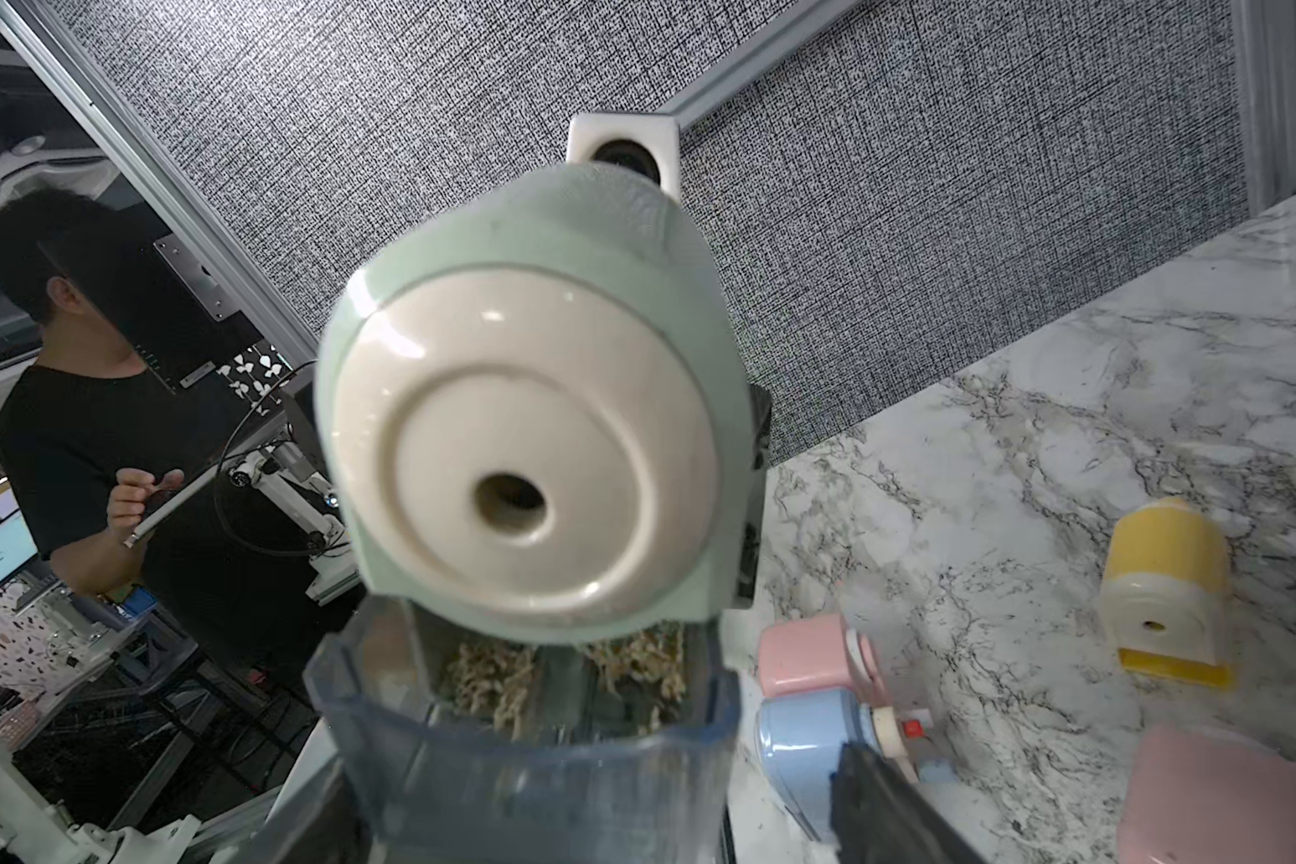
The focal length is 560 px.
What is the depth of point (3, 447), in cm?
95.5
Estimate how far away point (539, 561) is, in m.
0.070
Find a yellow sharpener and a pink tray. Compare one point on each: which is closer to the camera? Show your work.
Yellow sharpener: at (1169, 591), depth ≈ 29.3 cm
Pink tray: at (1215, 842), depth ≈ 22.5 cm
Depths: 22.5 < 29.3
Closer: pink tray
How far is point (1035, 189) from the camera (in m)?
0.634
